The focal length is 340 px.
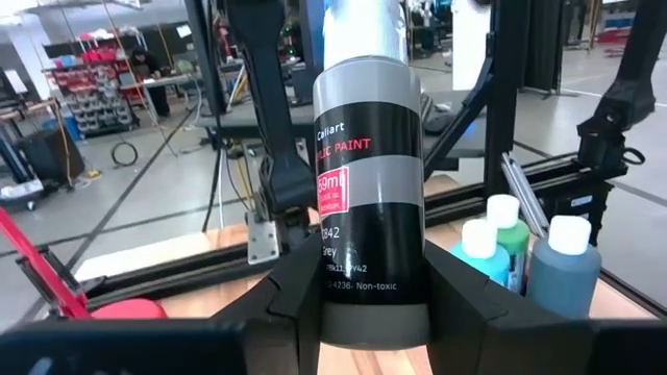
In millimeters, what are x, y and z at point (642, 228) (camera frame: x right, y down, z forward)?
(1645, 204, 1794)

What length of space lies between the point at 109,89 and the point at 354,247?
6.196 metres

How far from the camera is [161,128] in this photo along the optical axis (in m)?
5.159

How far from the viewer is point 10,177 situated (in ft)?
11.296

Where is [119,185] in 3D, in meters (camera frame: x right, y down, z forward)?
(-2.227, -0.049, 3.433)

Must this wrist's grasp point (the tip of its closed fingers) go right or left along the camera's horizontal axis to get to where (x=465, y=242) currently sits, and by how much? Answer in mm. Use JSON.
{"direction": "right", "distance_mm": 100}

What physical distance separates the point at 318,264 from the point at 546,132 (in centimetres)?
354.7

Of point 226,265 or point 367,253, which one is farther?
point 226,265

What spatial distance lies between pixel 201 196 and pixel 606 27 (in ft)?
19.591

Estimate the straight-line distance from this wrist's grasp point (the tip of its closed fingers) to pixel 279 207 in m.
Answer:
0.397

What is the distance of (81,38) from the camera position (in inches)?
185.91

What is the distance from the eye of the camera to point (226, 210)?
2.653 metres

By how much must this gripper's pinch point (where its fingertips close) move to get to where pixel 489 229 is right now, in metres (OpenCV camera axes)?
(0.117, 0.013, 0.170)

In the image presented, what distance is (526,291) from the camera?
1.035 feet

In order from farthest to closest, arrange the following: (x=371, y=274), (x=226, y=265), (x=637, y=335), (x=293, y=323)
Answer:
(x=226, y=265)
(x=371, y=274)
(x=293, y=323)
(x=637, y=335)

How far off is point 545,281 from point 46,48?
6373mm

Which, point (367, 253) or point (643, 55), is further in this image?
point (643, 55)

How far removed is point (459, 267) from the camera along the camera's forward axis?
0.081 metres

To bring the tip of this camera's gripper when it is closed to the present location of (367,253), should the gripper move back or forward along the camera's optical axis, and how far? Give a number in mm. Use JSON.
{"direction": "back", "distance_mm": 25}

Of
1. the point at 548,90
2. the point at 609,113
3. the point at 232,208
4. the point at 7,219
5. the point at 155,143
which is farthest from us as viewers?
the point at 155,143

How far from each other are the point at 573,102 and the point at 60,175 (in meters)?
5.596

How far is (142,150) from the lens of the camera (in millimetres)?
4455

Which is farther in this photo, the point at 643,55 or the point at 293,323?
the point at 643,55

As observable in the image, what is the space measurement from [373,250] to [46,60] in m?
6.361

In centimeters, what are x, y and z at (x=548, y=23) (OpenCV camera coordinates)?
(223.4, -176.2, 351.3)

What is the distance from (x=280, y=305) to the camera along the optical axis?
0.063 metres

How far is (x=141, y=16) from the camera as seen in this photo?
189.91 inches
